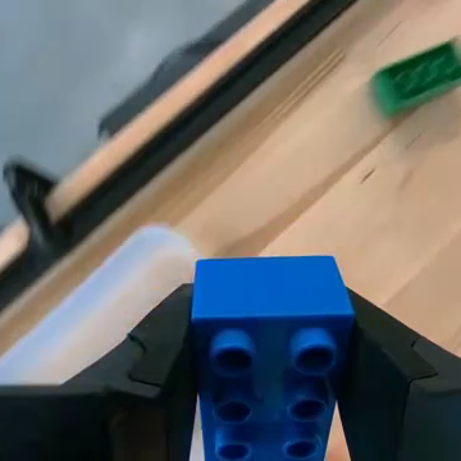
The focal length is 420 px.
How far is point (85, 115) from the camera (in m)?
1.237
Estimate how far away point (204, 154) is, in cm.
31.4
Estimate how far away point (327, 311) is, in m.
0.083
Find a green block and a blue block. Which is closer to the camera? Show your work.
Green block: pixel (420, 77), depth ≈ 30.4 cm
Blue block: pixel (272, 311), depth ≈ 8.3 cm
Comparison: 8.3 < 30.4
Answer: blue block
